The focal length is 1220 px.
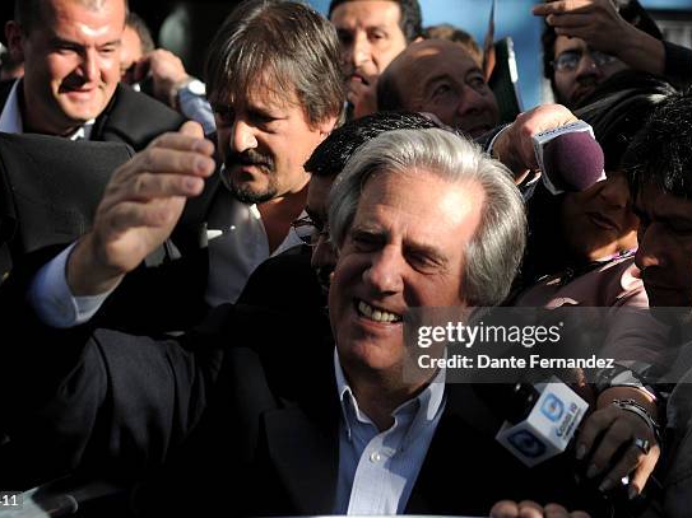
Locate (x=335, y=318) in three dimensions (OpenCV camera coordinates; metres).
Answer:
(-0.02, 0.11, 2.24)

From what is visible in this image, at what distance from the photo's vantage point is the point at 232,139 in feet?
10.6

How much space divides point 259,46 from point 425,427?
4.83 ft

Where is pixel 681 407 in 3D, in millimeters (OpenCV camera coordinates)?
(592, 263, 2171)

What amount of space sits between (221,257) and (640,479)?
1.53 metres

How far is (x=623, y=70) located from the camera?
335cm

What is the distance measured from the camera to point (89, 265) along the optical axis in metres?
1.84

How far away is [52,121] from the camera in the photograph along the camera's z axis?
3.90 m

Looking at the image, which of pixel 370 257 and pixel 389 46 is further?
pixel 389 46

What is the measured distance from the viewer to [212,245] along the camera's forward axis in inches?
129

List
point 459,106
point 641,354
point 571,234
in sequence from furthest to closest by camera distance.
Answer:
point 459,106, point 571,234, point 641,354

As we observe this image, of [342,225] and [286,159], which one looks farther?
[286,159]

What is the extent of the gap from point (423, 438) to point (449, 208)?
1.40ft

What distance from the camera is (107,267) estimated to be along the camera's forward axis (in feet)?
6.00

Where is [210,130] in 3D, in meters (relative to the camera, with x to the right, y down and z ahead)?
(-0.49, -0.47, 4.43)

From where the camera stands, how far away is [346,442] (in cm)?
226

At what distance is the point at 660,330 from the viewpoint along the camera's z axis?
2.37m

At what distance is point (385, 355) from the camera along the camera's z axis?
85.9 inches

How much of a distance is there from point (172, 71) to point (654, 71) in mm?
2300

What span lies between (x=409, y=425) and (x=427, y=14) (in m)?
2.86

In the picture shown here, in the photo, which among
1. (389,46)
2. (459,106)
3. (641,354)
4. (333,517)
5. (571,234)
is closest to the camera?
(333,517)

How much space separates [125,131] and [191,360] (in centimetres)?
177

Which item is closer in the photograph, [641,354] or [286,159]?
[641,354]
